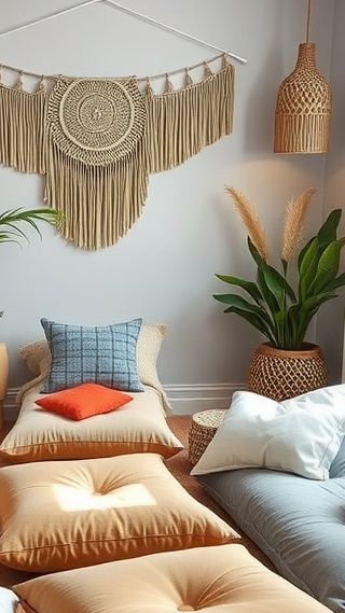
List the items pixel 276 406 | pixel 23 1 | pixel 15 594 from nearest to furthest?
1. pixel 15 594
2. pixel 276 406
3. pixel 23 1

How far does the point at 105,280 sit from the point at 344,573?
2353 millimetres

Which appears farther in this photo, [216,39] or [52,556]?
[216,39]

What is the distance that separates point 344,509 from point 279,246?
2013mm

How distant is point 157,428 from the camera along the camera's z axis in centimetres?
341

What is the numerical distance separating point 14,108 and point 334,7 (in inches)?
64.3

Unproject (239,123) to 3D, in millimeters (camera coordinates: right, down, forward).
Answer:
(328, -898, 4343)

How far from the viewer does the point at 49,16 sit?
410 centimetres

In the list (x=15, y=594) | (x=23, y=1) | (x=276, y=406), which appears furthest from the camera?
(x=23, y=1)

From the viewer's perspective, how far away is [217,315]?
4.47 metres

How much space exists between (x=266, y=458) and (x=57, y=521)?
2.74 ft

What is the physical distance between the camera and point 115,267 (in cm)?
433

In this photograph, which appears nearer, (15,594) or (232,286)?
(15,594)

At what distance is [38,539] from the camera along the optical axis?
243cm

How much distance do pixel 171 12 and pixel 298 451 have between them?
2.32 meters

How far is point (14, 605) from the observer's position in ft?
6.87

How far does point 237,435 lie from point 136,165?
66.4 inches

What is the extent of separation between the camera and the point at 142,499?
2623mm

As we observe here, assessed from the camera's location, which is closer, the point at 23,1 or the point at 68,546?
the point at 68,546

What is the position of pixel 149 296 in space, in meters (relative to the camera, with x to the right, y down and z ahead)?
(-0.12, -0.05, 4.39)

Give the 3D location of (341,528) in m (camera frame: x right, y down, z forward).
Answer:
(0.48, 0.63, 2.49)

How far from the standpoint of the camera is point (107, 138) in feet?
13.8

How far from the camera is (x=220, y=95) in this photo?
14.1ft
